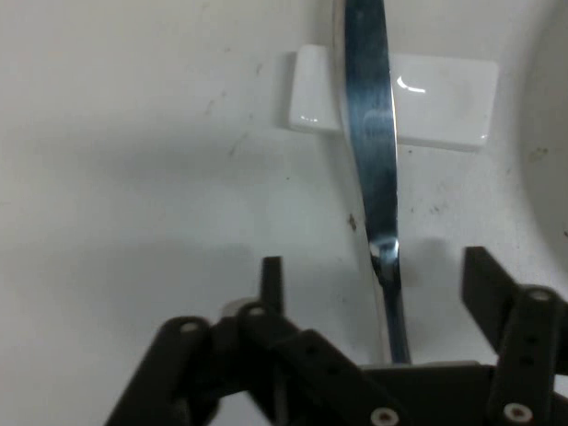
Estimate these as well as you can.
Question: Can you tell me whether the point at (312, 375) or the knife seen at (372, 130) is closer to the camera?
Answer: The point at (312, 375), by the look of it.

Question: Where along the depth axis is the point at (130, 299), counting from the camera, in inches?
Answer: Its depth is about 9.4 in.

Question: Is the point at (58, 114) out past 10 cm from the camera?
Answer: Yep.

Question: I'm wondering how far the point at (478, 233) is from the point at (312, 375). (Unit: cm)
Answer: About 13.5 cm.

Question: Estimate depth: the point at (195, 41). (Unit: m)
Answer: Depth: 0.231 m.

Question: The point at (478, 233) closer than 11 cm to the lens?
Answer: Nope.

